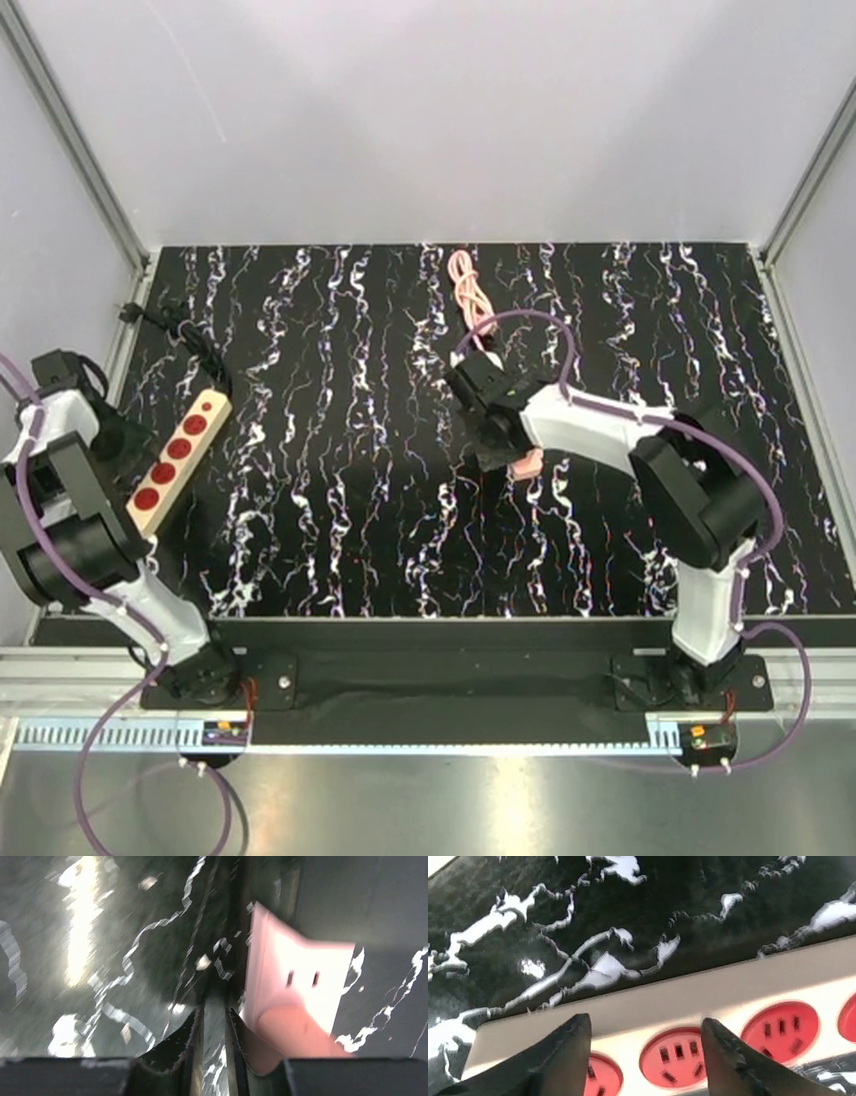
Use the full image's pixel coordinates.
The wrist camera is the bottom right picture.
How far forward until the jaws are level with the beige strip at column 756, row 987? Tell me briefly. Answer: Approximately 0.017m.
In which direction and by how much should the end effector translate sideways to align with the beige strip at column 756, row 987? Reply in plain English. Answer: Roughly 0.045m to the right for the beige strip at column 756, row 987.
